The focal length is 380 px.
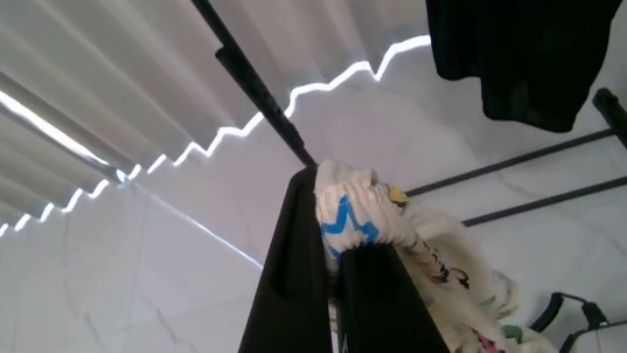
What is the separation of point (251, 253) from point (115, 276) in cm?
62.2

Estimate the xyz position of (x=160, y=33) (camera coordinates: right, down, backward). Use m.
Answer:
(-0.489, -0.456, -1.192)

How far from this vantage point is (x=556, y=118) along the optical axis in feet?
2.43

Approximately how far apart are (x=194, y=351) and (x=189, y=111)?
0.88 metres

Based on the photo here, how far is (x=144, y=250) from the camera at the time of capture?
4.839 ft

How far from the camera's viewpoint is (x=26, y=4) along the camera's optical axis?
40.86 inches

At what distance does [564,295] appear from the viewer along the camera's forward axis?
0.91 meters

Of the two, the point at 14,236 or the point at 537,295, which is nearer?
the point at 537,295

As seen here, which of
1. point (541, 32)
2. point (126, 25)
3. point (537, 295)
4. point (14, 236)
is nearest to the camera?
point (541, 32)

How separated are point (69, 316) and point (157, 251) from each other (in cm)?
45.5

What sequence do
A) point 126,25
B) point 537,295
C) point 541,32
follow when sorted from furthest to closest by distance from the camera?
point 126,25 → point 537,295 → point 541,32

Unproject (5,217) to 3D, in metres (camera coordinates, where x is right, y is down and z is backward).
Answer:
(-1.574, 0.211, -1.817)

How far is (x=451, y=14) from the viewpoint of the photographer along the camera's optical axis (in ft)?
2.33

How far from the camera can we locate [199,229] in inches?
56.10

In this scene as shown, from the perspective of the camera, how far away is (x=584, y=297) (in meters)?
0.90

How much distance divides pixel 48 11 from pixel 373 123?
3.491 ft

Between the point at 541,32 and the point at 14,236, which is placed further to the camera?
the point at 14,236

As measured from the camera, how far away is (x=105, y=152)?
5.243 feet

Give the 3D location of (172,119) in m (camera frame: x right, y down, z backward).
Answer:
(-0.562, -0.224, -1.480)

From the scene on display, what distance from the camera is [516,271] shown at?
38.74 inches

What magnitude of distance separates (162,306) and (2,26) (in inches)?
40.29

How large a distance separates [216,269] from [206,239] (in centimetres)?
13.8

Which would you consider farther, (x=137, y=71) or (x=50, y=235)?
(x=50, y=235)
